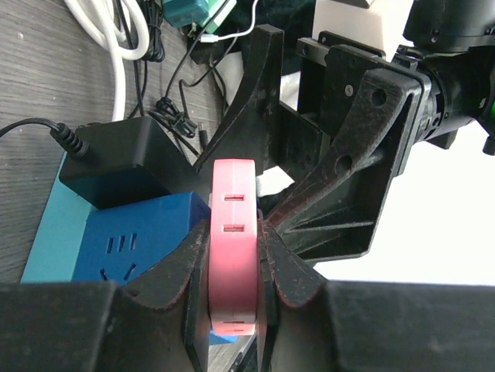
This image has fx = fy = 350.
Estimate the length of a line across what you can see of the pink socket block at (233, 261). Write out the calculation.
True size ≈ 6.5 cm
Opposite edges: (233, 159), (233, 334)
Size in the image = 334 − 159 = 175 px
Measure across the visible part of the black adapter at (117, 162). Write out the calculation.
True size ≈ 6.1 cm
Opposite edges: (62, 167), (185, 158)
Size in the image = √((185 − 62)² + (167 − 158)²) = 123 px
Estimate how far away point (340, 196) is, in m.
0.184
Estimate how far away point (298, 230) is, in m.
0.180
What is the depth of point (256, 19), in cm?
38.8
